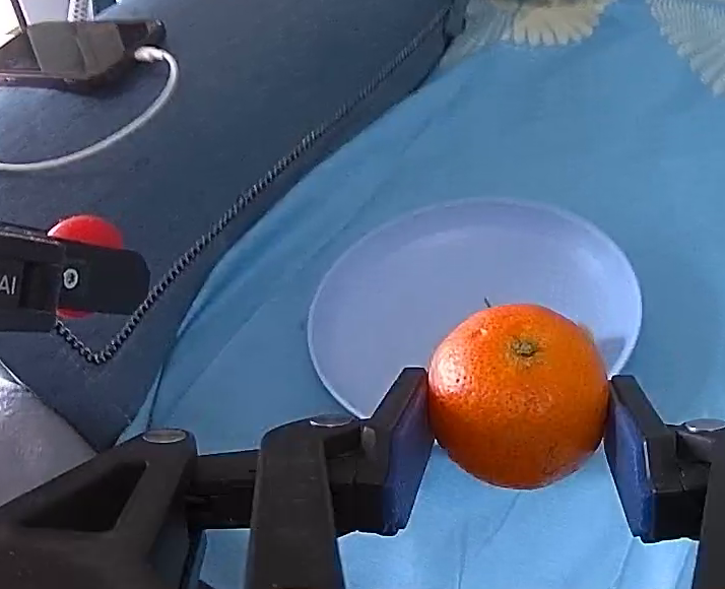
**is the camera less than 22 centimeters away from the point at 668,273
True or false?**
False

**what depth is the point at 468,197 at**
~55.5 centimeters

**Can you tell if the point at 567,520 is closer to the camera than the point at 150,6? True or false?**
True

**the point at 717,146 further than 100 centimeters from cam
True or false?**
False

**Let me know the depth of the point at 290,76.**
~56.6 centimeters

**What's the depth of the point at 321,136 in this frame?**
~60.8 centimeters

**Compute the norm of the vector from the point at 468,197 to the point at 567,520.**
~27.1 centimeters

